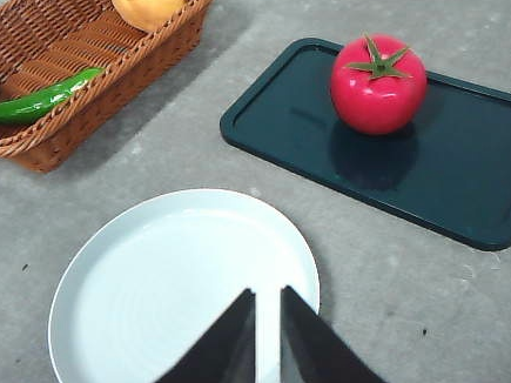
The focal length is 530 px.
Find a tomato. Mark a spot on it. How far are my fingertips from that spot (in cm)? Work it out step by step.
Where the fingertips would meet: at (269, 305), depth ≈ 12.3 cm
Tomato: at (377, 84), depth ≈ 41.5 cm
Ahead = object depth - fingertip depth = 41.5 - 12.3 = 29.2 cm
Right of the fingertips ≈ 8.7 cm
Down from the fingertips ≈ -10.3 cm
Straight-line distance = sqrt(ahead^2 + right^2 + down^2) = sqrt(29.2^2 + 8.7^2 + (-10.3)^2) = 32.2 cm
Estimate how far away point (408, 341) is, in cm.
34.6
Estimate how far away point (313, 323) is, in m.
0.10
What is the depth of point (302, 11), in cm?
60.2
